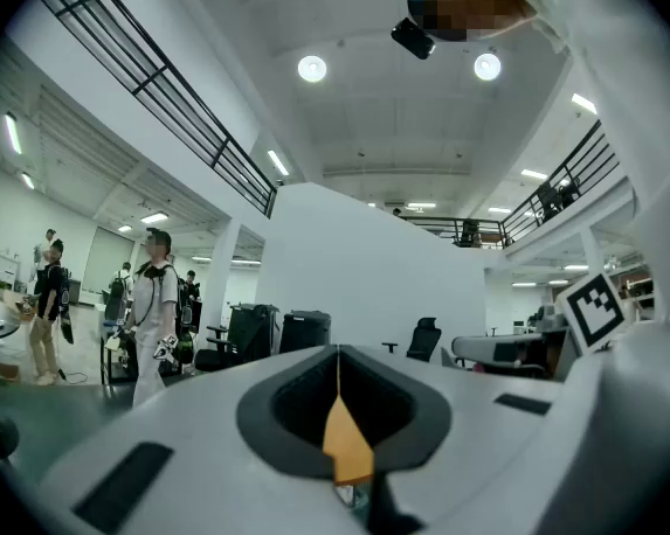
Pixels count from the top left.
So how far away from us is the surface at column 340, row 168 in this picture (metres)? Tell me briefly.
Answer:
It's roughly 5.98m from the lens.
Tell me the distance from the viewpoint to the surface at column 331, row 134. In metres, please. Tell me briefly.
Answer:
Roughly 4.61m.
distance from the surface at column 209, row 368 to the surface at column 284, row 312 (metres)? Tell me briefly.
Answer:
My estimate is 1.52m.
